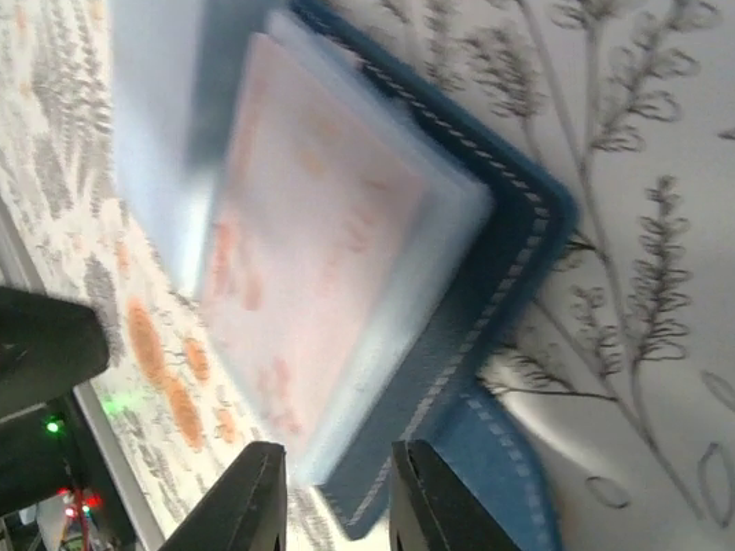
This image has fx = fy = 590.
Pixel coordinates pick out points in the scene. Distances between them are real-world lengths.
(1) Tell me how far it is between the spot at pixel (293, 418) and the spot at pixel (548, 149).
Solution: 8.6 cm
(2) If I'm looking through this camera, how far away is the spot at pixel (327, 245)?
Solution: 11.4 cm
(3) Is the spot at pixel (297, 136) more distant from the camera than 5 cm?
Solution: yes
(4) How far away does the spot at pixel (548, 149) sit from the point where this was shot?
Solution: 8.6 cm
(5) Is the spot at pixel (293, 418) or the spot at pixel (493, 315) the nearer one?
Solution: the spot at pixel (493, 315)
